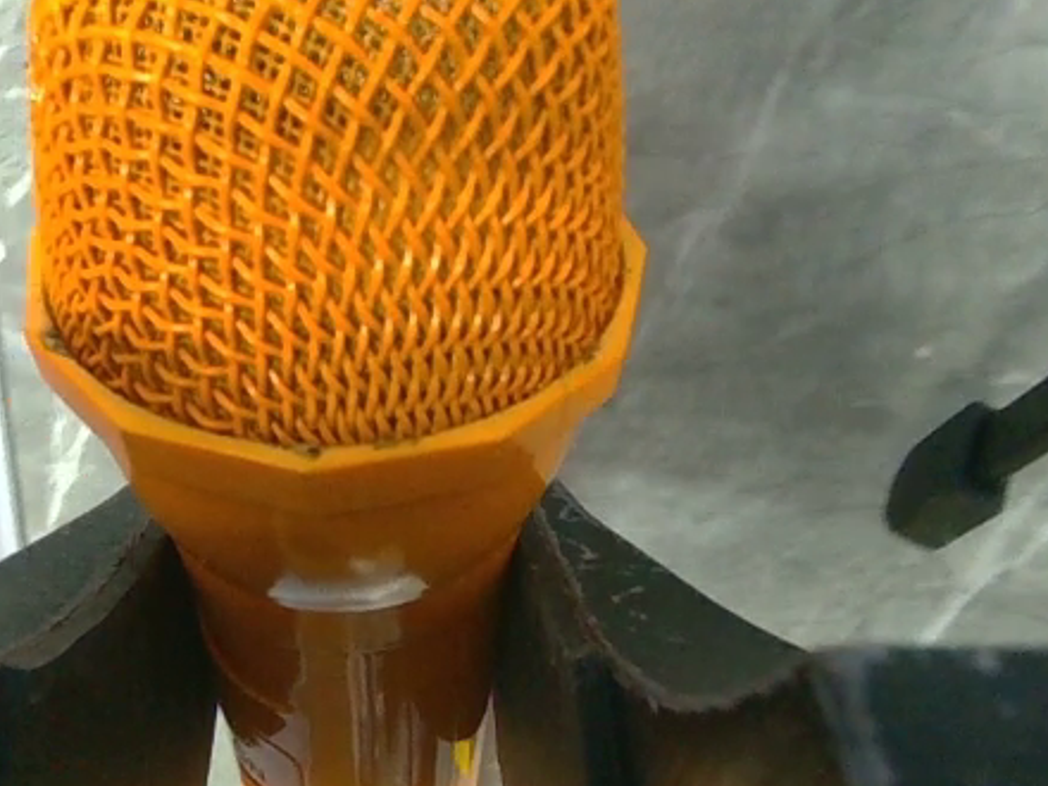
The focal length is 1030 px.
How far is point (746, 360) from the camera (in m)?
0.162
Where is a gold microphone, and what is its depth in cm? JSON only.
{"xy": [339, 260], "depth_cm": 7.5}
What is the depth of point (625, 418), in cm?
17.2
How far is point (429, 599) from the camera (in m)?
0.095
